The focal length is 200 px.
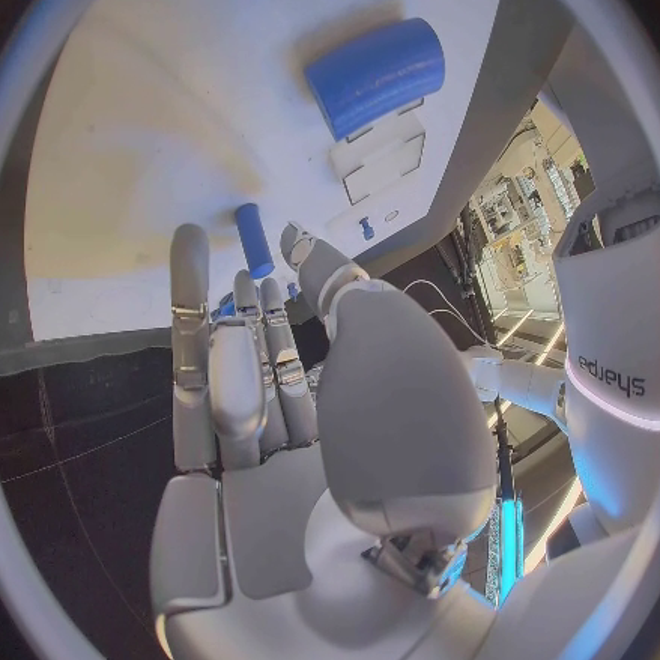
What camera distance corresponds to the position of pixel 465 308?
27.24 inches

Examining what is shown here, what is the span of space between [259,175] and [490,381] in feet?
1.873

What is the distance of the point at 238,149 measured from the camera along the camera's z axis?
0.086 metres

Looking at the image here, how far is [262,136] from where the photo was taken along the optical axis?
0.284 ft

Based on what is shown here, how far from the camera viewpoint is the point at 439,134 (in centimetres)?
13.8

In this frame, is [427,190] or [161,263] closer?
[161,263]

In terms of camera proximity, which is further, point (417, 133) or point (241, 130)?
point (417, 133)

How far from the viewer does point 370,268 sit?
1.705 feet

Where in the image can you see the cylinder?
[376, 75]

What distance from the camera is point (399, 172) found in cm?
14.3

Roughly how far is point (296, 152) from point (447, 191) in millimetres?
287

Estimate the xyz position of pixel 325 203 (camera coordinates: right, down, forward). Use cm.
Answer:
(-0.4, -9.4, 17.4)

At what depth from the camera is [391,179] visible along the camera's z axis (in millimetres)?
149

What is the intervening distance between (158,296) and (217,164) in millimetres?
134

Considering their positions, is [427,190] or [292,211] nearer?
[292,211]

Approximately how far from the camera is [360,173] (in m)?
0.128

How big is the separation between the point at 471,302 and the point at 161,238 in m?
0.887

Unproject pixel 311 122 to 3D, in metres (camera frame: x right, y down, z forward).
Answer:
(-0.010, -0.096, 0.093)
